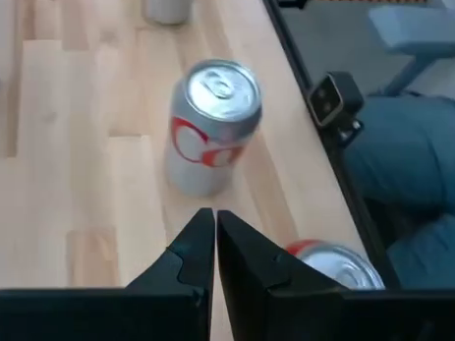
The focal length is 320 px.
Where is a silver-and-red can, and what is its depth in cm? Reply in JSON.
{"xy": [211, 125], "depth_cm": 20.6}
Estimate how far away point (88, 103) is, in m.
0.342
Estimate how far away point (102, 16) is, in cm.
40.2
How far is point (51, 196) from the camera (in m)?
0.293
